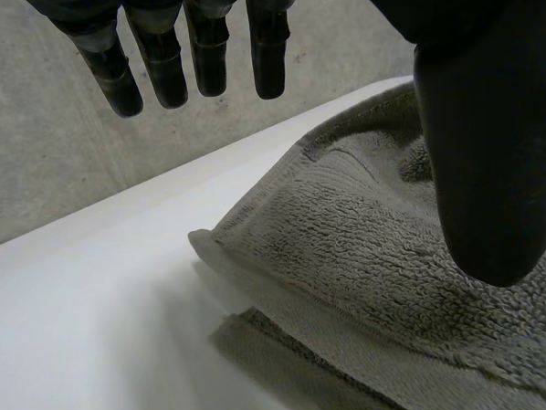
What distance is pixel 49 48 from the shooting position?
0.484 meters

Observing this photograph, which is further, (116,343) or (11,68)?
(11,68)

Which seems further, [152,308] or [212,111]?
[212,111]

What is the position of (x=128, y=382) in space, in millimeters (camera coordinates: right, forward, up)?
(-79, 195, -97)

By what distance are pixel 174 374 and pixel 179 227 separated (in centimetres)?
19.3

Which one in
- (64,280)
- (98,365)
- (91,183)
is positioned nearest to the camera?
(98,365)

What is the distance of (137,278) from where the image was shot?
0.980 ft

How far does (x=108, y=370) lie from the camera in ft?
0.679

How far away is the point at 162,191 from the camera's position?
1.663 feet

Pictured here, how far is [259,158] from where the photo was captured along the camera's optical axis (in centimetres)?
52.8

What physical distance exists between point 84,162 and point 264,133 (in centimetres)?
30.5

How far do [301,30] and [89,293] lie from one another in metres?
0.639

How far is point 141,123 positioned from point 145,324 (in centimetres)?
40.8

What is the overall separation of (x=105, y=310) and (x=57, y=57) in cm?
39.7

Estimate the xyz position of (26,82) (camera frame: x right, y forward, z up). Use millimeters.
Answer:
(-326, 474, 162)

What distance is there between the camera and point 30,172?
0.491 meters

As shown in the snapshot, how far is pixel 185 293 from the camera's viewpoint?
0.261 metres

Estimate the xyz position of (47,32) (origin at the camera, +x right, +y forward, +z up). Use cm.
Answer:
(-30.1, 47.9, 23.0)

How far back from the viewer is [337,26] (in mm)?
777

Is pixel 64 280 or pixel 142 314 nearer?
pixel 142 314

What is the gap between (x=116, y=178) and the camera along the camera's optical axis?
0.557 m

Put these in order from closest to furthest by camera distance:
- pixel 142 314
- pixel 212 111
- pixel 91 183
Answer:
pixel 142 314 → pixel 91 183 → pixel 212 111

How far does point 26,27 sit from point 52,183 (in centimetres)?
20.4
